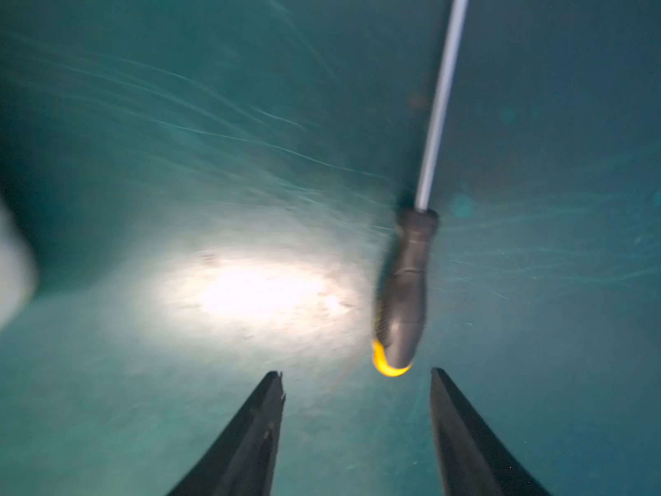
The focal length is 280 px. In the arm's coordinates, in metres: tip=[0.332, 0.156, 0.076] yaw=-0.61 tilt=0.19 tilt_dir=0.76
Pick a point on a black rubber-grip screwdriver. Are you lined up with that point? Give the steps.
Black rubber-grip screwdriver: at (403, 295)
Where the gripper would land: (352, 298)
Offset right in the image ≈ 0.024 m
Offset up in the image ≈ 0.013 m
Image right, in the arm's axes = (cos(yaw), sin(yaw)) = (cos(-0.61), sin(-0.61)) = (0.820, -0.573)
Image up, in the arm's axes = (-sin(yaw), cos(yaw)) = (0.573, 0.820)
Move = offset right × image right + offset up × image up = 0.024 × (0.820, -0.573) + 0.013 × (0.573, 0.820) = (0.027, -0.003) m
Goal = tip + move = (0.332, 0.156) + (0.027, -0.003) = (0.359, 0.153) m
Length of the move = √(0.027² + (-0.003)²) = 0.027 m
Lined up (within 0.02 m)? 0.027 ≥ 0.02, so no
